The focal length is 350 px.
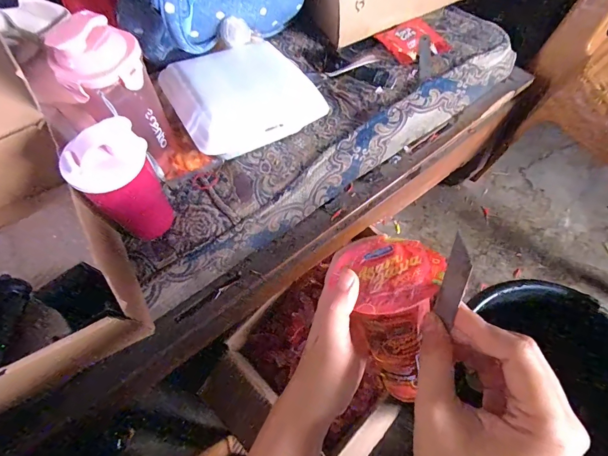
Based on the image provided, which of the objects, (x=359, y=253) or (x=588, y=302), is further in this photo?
(x=588, y=302)

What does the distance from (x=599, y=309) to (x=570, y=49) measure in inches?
17.34

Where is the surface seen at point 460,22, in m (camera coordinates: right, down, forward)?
(0.270, -0.354, 0.595)

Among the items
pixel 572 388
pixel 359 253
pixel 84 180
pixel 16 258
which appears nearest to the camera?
pixel 359 253

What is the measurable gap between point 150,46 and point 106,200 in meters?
0.240

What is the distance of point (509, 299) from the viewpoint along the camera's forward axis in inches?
20.31

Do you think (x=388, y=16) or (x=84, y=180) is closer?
(x=84, y=180)

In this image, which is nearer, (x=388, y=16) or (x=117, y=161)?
(x=117, y=161)

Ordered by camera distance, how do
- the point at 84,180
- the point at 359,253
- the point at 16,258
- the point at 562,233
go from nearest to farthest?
the point at 359,253, the point at 84,180, the point at 16,258, the point at 562,233

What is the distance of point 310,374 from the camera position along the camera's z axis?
0.213m

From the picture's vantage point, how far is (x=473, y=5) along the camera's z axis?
622mm

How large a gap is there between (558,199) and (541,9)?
0.432 m

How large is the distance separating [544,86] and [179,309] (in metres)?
0.745

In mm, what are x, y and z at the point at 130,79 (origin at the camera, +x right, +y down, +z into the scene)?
(-181, -154, 360)

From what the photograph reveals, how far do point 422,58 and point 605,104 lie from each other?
11.29 inches

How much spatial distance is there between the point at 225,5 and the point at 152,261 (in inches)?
14.41

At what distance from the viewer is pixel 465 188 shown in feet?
2.797

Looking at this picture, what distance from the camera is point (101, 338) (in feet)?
1.034

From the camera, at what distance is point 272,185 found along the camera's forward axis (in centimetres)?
47.0

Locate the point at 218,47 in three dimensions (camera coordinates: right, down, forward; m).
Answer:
(-0.126, -0.265, 0.506)

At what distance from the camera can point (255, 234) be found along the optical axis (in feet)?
1.526

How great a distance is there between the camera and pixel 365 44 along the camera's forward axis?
0.596 metres

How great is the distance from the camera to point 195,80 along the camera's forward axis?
442 mm
